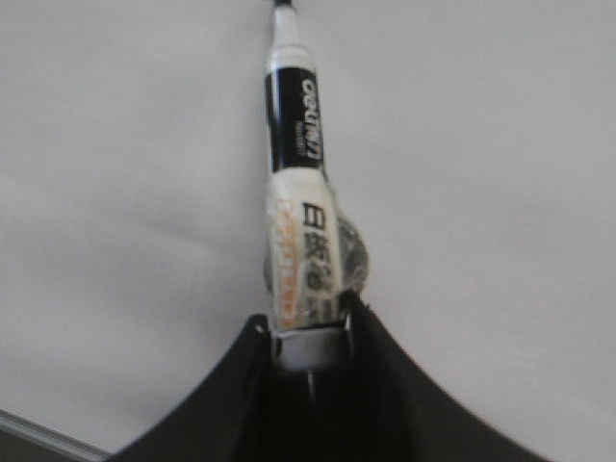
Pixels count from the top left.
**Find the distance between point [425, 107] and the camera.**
about 18.7 centimeters

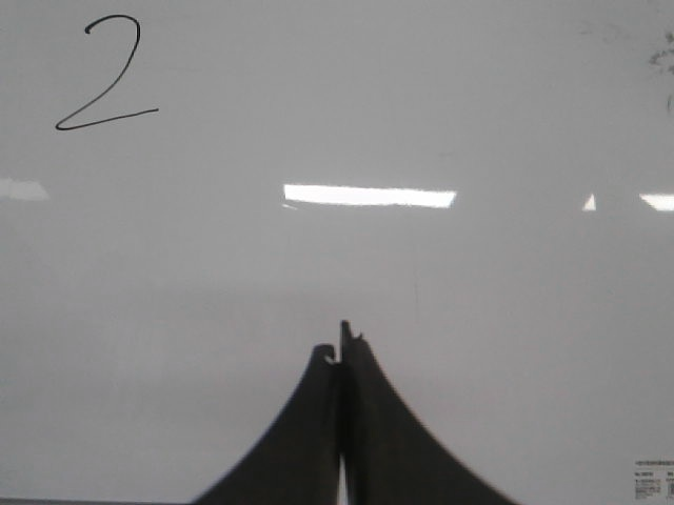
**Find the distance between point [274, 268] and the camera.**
about 35.6 centimeters

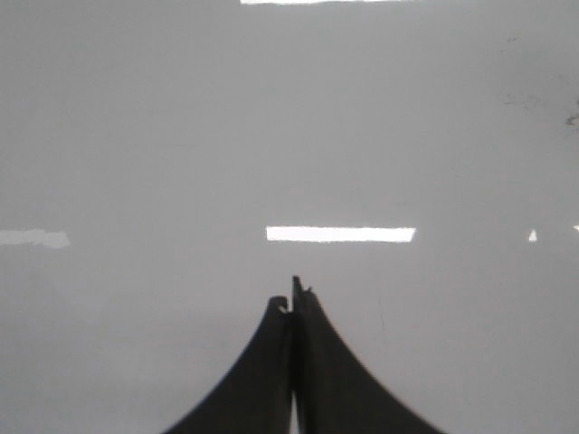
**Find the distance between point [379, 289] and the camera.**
about 36.3 centimeters

